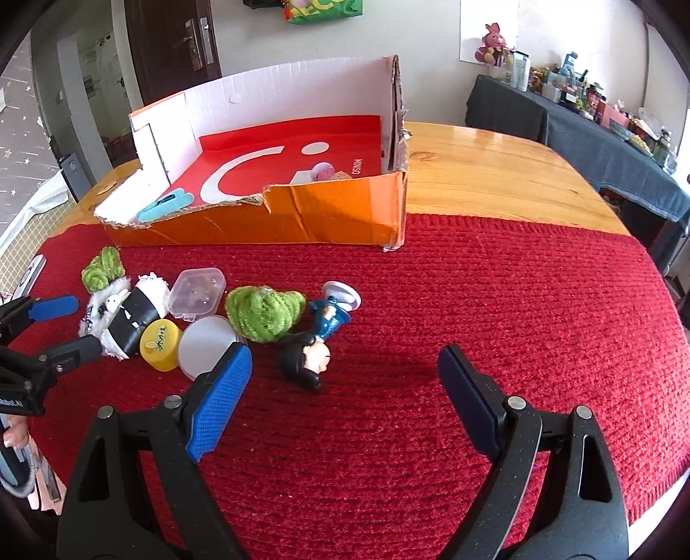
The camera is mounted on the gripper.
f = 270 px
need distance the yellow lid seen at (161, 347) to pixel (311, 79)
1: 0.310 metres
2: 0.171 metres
1
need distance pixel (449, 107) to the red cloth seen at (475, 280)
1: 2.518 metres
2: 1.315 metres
2
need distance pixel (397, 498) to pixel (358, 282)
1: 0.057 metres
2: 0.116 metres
2
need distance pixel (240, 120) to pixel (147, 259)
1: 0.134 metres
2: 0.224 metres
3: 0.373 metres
2
